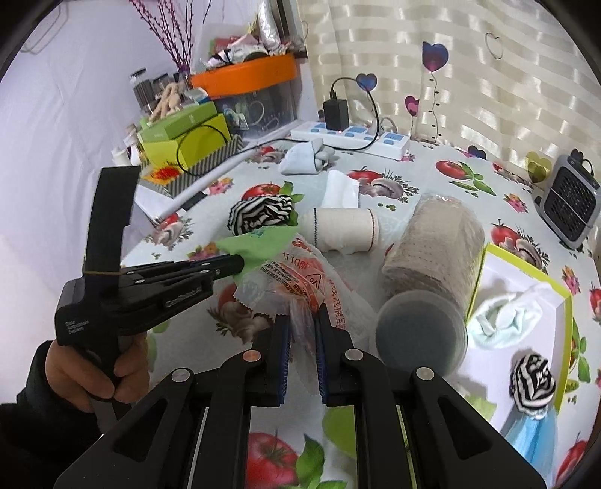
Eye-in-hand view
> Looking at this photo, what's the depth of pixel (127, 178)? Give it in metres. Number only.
0.102
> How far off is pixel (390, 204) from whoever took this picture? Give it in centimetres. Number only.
29.7
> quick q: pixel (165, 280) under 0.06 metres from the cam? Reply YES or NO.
NO
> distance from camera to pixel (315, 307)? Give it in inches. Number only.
4.8
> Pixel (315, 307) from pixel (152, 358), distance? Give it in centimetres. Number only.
21.0
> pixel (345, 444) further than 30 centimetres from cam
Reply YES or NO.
NO
